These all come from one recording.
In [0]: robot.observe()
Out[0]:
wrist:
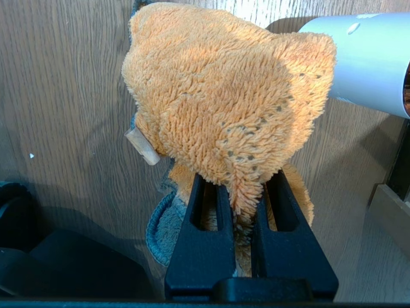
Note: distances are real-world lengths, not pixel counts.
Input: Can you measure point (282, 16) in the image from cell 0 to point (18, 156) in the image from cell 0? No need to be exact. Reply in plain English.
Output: Somewhere around 45 centimeters.
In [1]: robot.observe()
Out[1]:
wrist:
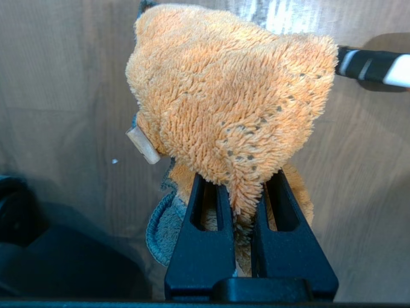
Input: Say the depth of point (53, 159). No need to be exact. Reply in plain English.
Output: Somewhere near 47 centimeters.
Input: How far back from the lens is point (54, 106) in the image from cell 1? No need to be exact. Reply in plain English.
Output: 43 centimeters.
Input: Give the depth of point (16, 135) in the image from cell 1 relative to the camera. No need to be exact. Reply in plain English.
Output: I'd estimate 45 centimeters.
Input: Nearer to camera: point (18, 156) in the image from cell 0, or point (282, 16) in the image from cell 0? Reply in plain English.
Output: Point (282, 16) in the image from cell 0 is closer to the camera.
